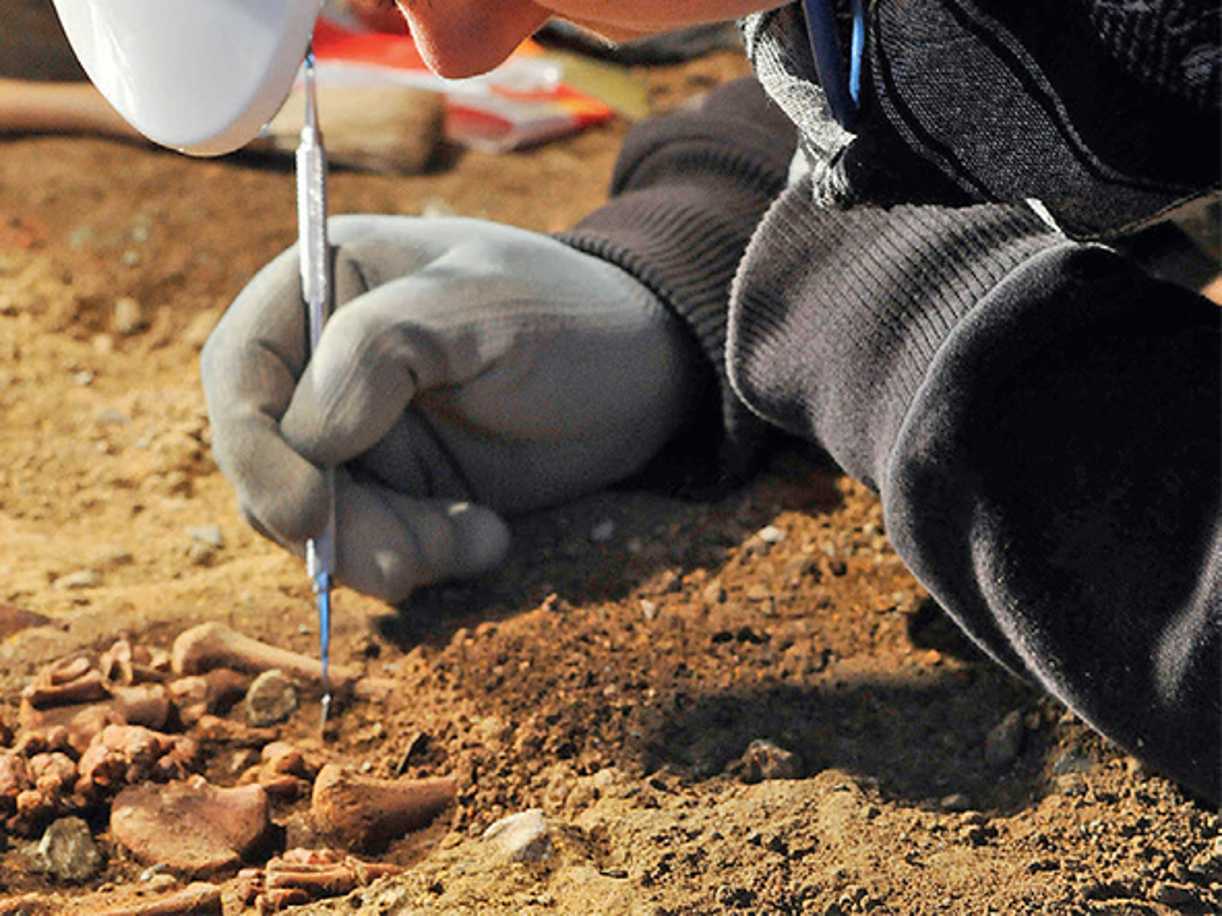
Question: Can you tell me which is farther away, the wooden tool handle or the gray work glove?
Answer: wooden tool handle

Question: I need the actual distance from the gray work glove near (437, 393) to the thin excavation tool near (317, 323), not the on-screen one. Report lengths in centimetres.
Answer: 3.7

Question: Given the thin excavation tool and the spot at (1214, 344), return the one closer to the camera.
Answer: spot at (1214, 344)

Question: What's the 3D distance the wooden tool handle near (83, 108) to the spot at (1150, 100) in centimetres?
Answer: 47.0

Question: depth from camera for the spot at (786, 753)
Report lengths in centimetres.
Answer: 47.7

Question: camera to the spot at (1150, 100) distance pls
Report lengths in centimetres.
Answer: 40.7

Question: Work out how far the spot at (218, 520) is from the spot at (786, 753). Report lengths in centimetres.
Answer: 18.4

